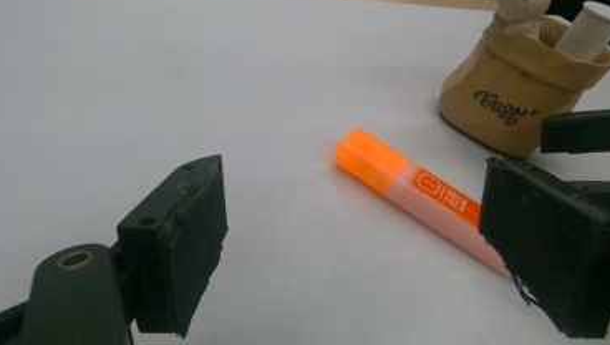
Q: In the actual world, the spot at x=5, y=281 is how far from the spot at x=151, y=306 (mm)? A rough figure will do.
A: 101
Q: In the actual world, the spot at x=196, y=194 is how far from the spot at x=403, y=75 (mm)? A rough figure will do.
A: 270
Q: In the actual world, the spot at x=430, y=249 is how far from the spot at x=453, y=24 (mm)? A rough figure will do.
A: 355
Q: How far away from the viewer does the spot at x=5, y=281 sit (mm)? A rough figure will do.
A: 131
